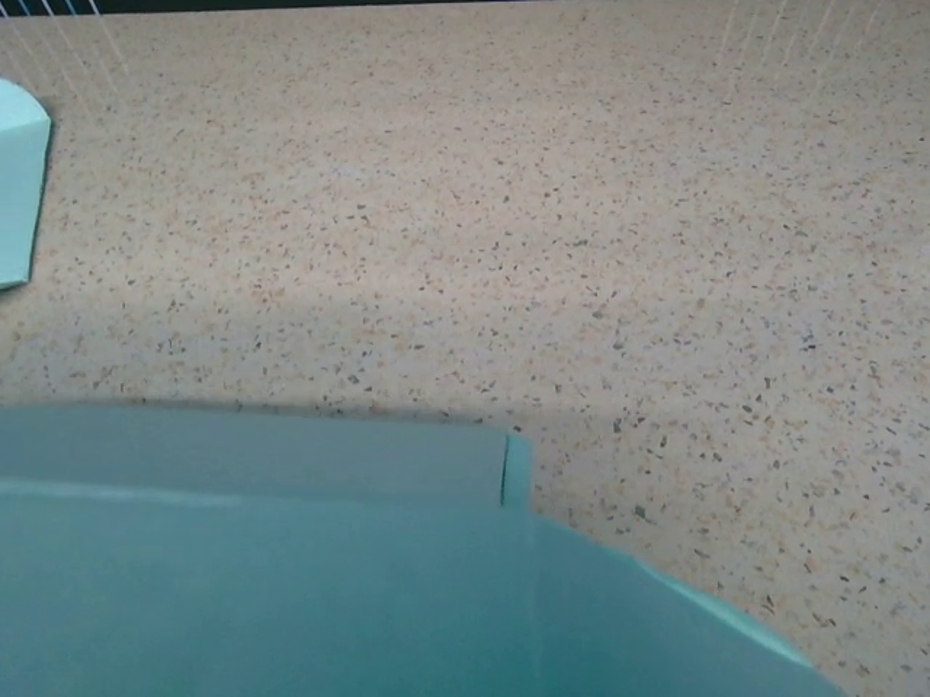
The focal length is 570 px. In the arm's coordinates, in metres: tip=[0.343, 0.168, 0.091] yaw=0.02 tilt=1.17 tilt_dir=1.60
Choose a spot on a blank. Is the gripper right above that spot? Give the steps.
Blank: at (18, 174)
Spot straight below the gripper: (485, 672)
Error right in the image ≈ -0.246 m
Error up in the image ≈ 0.239 m
Image right, in the arm's axes = (cos(yaw), sin(yaw)) = (cos(0.02), sin(0.02)) = (1.000, 0.020)
Image up, in the arm's axes = (-sin(yaw), cos(yaw)) = (-0.020, 1.000)
Move = error right × image right + error up × image up = -0.246 × (1.000, 0.020) + 0.239 × (-0.020, 1.000) = (-0.251, 0.234) m
Target = tip + move = (0.343, 0.168) + (-0.251, 0.234) = (0.092, 0.402) m
Length of the move = √((-0.251)² + 0.234²) = 0.343 m
Lined up (within 0.02 m)? 0.343 ≥ 0.02, so no
